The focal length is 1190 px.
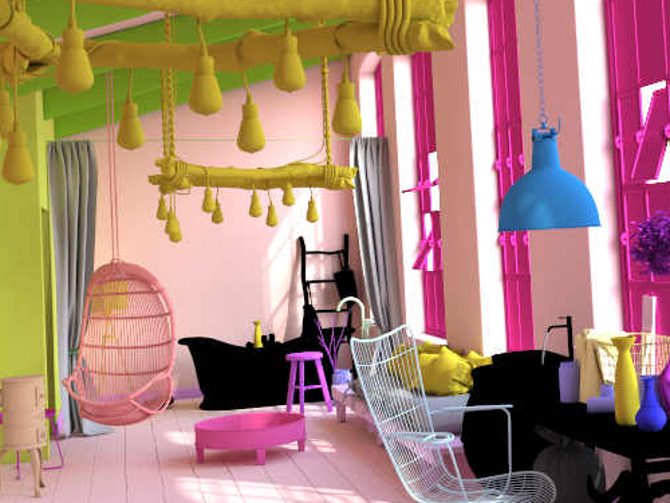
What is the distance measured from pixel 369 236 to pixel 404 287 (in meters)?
0.65

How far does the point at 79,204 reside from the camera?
38.4ft

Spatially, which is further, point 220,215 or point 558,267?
point 220,215

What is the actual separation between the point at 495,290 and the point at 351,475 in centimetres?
184

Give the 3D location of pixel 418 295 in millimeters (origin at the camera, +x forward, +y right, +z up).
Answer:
(11907, 839, -440)

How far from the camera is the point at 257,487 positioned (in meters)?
8.53

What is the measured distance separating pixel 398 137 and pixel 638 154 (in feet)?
17.6

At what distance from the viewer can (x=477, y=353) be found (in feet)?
31.1

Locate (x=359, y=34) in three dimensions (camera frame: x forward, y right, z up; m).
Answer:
(3.81, 0.08, 0.70)

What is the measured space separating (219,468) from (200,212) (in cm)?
494

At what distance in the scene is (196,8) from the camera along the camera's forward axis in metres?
3.51

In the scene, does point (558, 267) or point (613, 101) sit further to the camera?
point (558, 267)

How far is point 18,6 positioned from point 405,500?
14.7ft

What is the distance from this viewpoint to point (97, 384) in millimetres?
13592

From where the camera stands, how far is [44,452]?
1032cm

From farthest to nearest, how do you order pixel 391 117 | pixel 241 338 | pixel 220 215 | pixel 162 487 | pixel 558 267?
pixel 241 338
pixel 391 117
pixel 220 215
pixel 162 487
pixel 558 267

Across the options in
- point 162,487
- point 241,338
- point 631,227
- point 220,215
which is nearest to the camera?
point 631,227

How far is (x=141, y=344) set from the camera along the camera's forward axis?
13.7 metres

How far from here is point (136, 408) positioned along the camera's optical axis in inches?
380

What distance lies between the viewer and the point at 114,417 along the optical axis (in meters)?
9.66

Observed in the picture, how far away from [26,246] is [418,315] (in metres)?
3.84

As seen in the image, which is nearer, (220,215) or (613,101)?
(613,101)

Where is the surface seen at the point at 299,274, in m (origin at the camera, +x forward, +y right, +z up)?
(13.98, -0.40, -0.26)
